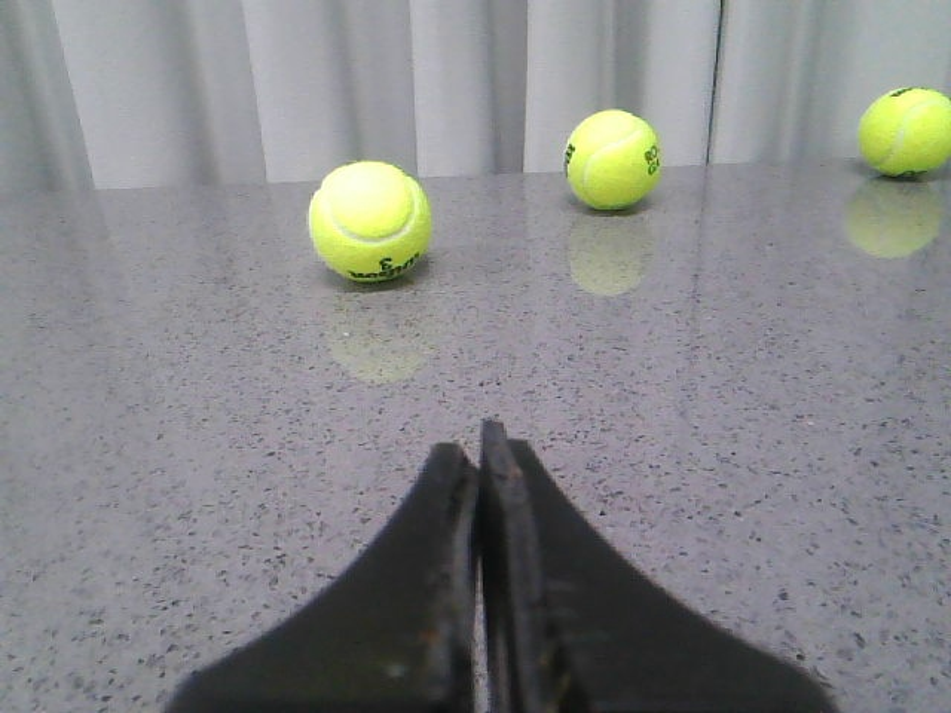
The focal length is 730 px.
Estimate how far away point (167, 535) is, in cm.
24.1
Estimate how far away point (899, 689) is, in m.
0.172
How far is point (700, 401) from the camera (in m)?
0.292
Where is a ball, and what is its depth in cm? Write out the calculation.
Location: (367, 216)
Endpoints: (308, 221), (430, 221)
Size in pixels = 430 - 308 = 122 px
Real size ≈ 7.0 cm
Depth = focal length · real size / size in pixels = 730 · 7.0 / 122 = 41.9 cm
